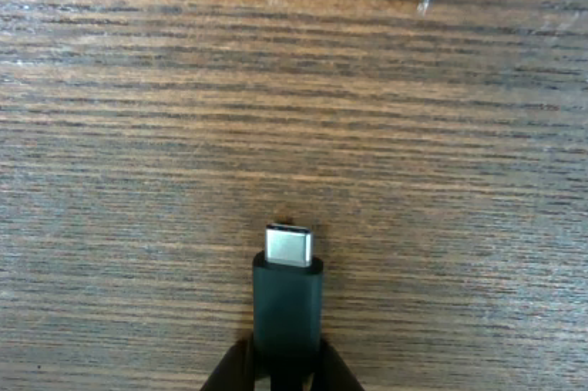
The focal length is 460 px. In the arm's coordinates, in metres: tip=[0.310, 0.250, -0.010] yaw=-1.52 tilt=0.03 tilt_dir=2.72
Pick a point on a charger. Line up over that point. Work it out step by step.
Charger: at (285, 263)
Going straight down, the gripper lands at: (281, 366)
Gap right in the image ~ 0.000 m
Gap up in the image ~ 0.028 m
Image right, in the arm's axes = (cos(yaw), sin(yaw)) = (cos(-1.52), sin(-1.52)) = (0.051, -0.999)
Image up, in the arm's axes = (-sin(yaw), cos(yaw)) = (0.999, 0.051)
Move = gap right * image right + gap up * image up = 0.000 * (0.051, -0.999) + 0.028 * (0.999, 0.051) = (0.028, 0.001) m
New position = tip + move = (0.310, 0.250) + (0.028, 0.001) = (0.338, 0.251) m
Distance to move = sqrt(0.028**2 + 0.001**2) = 0.028 m
Lined up already (within 0.02 m)? 0.028 >= 0.02, so no
